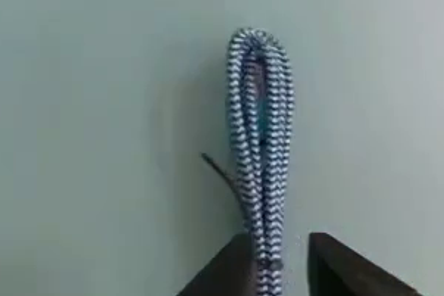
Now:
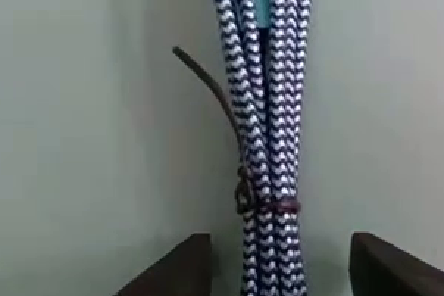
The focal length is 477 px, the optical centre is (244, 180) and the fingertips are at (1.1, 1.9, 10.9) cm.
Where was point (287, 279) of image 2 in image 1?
out of view
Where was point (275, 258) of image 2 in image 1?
out of view
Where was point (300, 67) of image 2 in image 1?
[285, 162]
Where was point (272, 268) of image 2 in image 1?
out of view
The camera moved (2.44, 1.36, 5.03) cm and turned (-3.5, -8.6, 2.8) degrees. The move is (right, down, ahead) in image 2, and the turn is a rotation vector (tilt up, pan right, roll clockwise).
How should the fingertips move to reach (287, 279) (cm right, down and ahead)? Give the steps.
Match in image 1: out of view, so can't triangulate
Depth by eye ≈ 9.1 cm
Right of the camera = (x - centre x) · depth / focal length = (287 - 244) · 9.1 / 477 = 0.8 cm
Down from the camera = (y - centre y) · depth / focal length = (279 - 180) · 9.1 / 477 = 1.9 cm
Offset = (right, down, depth) - fingertips = (0.8, 1.9, 9.1) - (1.1, 1.9, 10.9) = (-0.3, 0.0, -1.8) cm
Between the fingers? yes
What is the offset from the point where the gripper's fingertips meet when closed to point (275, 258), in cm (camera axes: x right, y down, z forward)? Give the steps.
Match in image 1: out of view, so can't triangulate
Depth by eye ≈ 9.1 cm
Right of the camera = (x - centre x) · depth / focal length = (275 - 244) · 9.1 / 477 = 0.6 cm
Down from the camera = (y - centre y) · depth / focal length = (258 - 180) · 9.1 / 477 = 1.5 cm
Offset = (right, down, depth) - fingertips = (0.6, 1.5, 9.1) - (1.1, 1.9, 10.9) = (-0.5, -0.4, -1.8) cm
Between the fingers? yes
